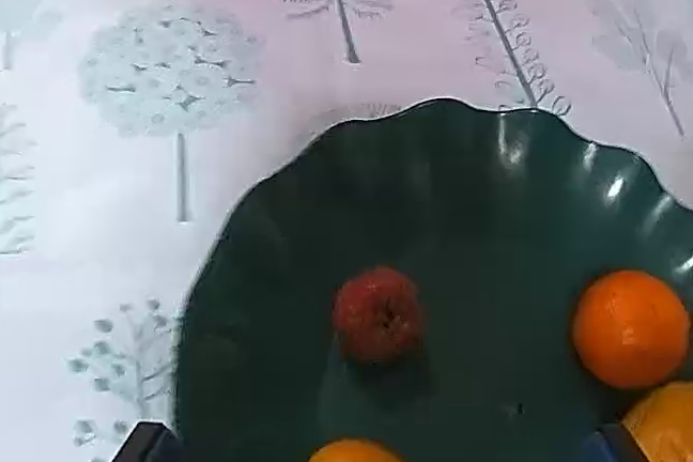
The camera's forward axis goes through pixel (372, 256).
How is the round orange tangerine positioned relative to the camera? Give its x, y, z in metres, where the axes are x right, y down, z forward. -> [0.092, 0.022, 0.222]
